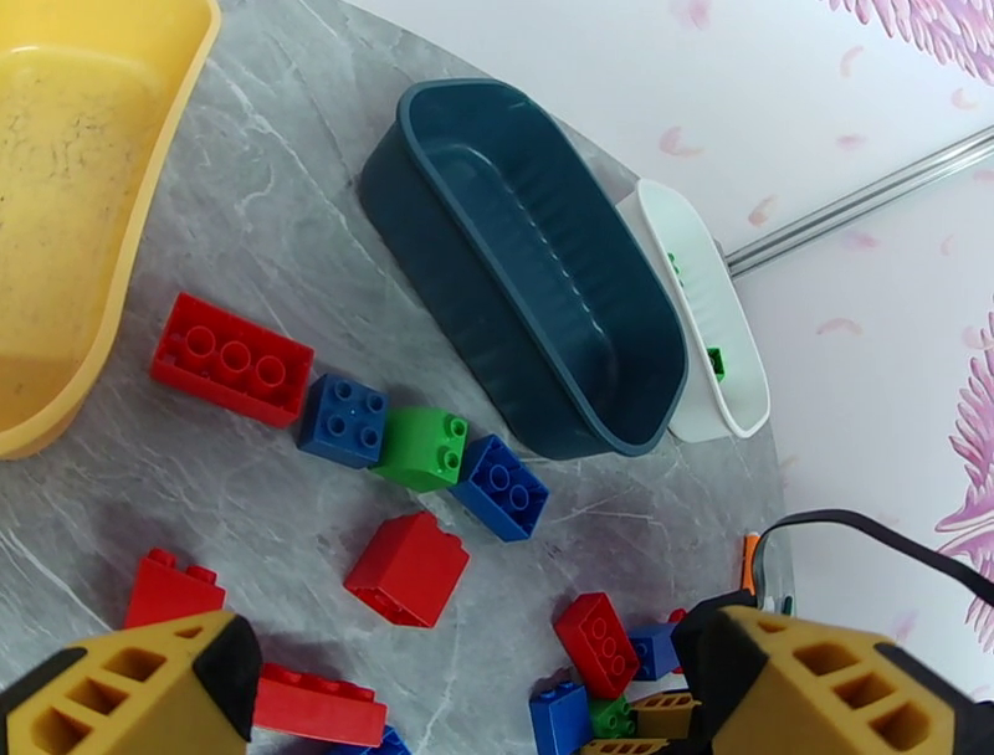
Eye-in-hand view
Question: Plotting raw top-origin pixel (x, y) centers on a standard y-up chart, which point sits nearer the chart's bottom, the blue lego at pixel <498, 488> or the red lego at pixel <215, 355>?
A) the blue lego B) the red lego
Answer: B)

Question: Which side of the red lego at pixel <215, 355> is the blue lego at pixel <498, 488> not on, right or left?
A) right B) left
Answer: B)

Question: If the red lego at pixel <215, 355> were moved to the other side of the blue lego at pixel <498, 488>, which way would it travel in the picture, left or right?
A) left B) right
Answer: B)

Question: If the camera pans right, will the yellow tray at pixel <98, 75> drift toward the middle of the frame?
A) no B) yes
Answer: A)

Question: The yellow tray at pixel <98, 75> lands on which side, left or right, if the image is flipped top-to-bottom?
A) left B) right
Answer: A)

